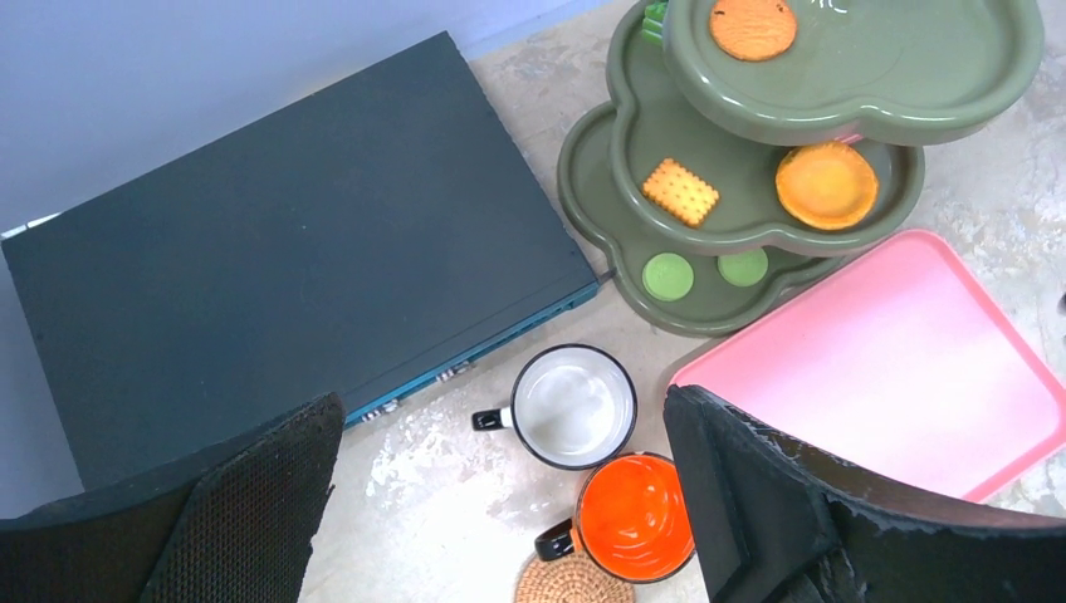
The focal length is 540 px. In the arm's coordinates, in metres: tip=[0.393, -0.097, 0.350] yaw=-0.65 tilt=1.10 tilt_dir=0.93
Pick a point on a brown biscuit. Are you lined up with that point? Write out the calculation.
Brown biscuit: at (753, 24)
Where the gripper would land if lowered vertically: (536, 434)
Error right in the picture ≈ 0.114 m
Error up in the picture ≈ 0.195 m
Picture right, in the arm's axes = (cos(yaw), sin(yaw)) = (cos(-0.65), sin(-0.65)) = (0.796, -0.605)
Picture up, in the arm's axes = (-sin(yaw), cos(yaw)) = (0.605, 0.796)
Move = error right · picture right + error up · picture up = 0.114 · (0.796, -0.605) + 0.195 · (0.605, 0.796) = (0.209, 0.086) m
Goal = tip + move = (0.393, -0.097) + (0.209, 0.086) = (0.602, -0.011) m
Distance to move = √(0.209² + 0.086²) = 0.226 m
Lined up (within 0.02 m)? 0.226 ≥ 0.02, so no
